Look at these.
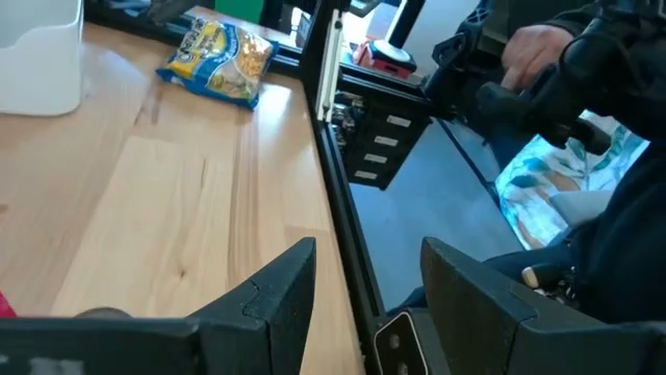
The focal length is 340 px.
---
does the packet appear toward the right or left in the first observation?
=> Left
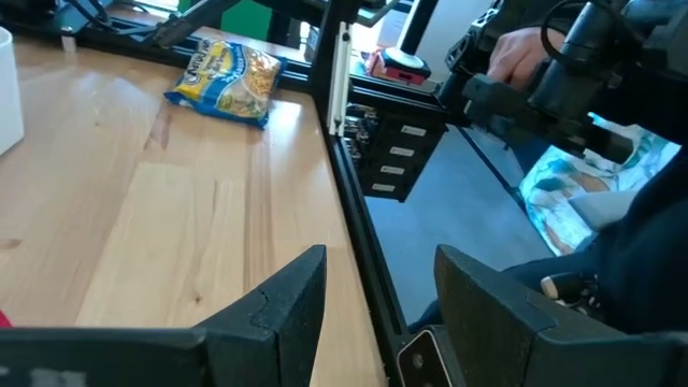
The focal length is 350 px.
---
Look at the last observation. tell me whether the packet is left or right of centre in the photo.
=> Left
